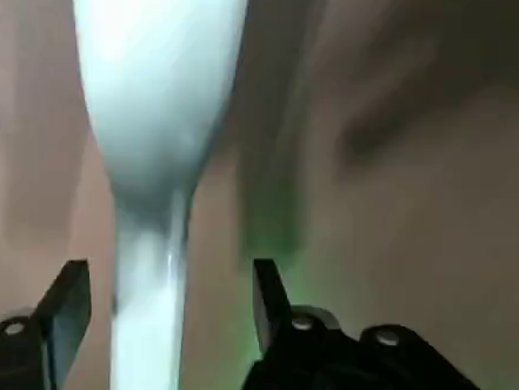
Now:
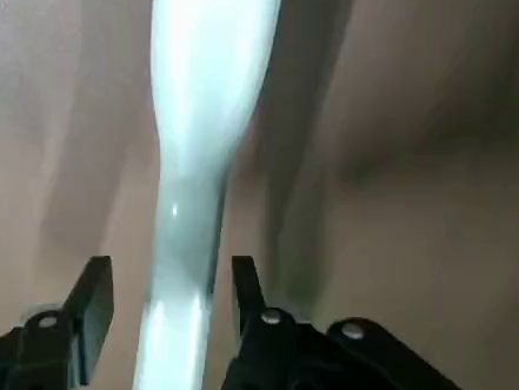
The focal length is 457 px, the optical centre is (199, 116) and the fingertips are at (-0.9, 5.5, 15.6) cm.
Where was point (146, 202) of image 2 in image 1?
[109, 187]
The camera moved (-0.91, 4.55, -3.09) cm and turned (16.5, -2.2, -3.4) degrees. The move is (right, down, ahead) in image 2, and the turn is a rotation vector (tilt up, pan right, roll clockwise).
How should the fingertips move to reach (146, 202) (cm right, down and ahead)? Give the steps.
Same point in image 1: (109, 187)
Lens distortion: small
Without the rotation = (109, 187) rotated by (-16.5, 2.2, 3.4) degrees = (111, 325)
Parallax in y = 325 − 202 = 123 px
Pixels from centre = 325 − 116 = 209 px
Depth = (focal length × move down − pixels from centre × move ahead) ÷ parallax = (457 × 4.55 − 209 × (-3.09)) ÷ 123 = (2079.35 − (-645.81)) ÷ 123 = 2725.16 ÷ 123 = 22.2 cm
Right of the camera = (x − centre x) × depth ÷ focal length = (146 − 199) × 22.2 ÷ 457 = -2.6 cm
Down from the camera = (y − centre y) × depth ÷ focal length = (202 − 116) × 22.2 ÷ 457 = 4.2 cm
From the fingertips = (right, down, depth) − fingertips = (-2.6, 4.2, 22.2) − (-0.9, 5.5, 15.6) = (-1.7, -1.3, 6.6) cm
Between the fingers? no
